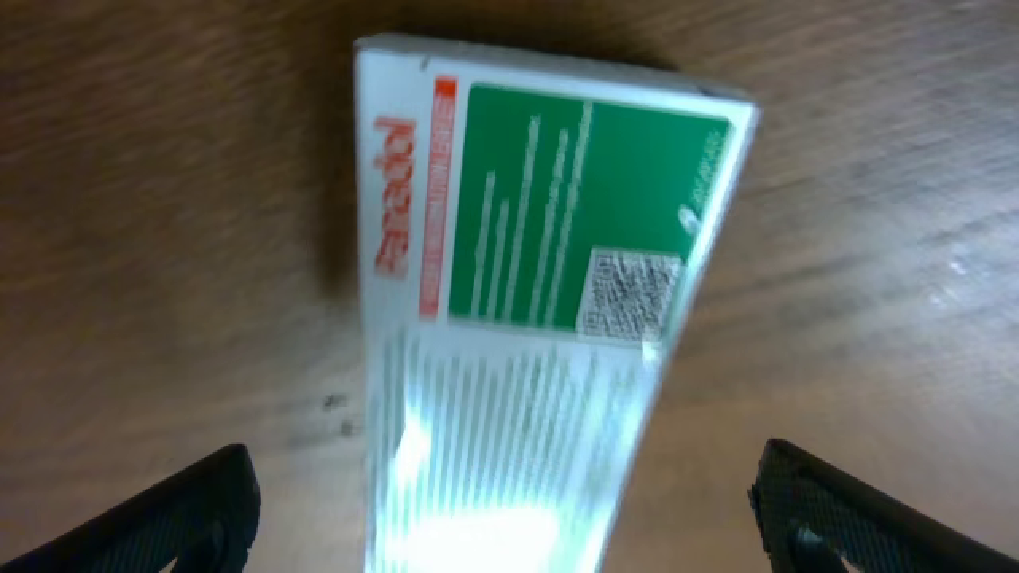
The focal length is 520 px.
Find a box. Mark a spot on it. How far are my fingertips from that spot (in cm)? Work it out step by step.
Where the fingertips would meet: at (506, 471), depth ≈ 9.5 cm
Box: at (550, 161), depth ≈ 6.9 cm
Ahead = object depth - fingertip depth = 6.9 - 9.5 = -2.6 cm
Right of the fingertips ≈ 0.6 cm
Down from the fingertips ≈ -5.1 cm
Distance = √(ahead² + right² + down²) = √((-2.6)² + 0.6² + (-5.1)²) = 5.8 cm
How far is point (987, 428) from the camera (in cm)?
12.2
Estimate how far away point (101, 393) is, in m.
0.130
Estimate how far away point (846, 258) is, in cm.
10.3
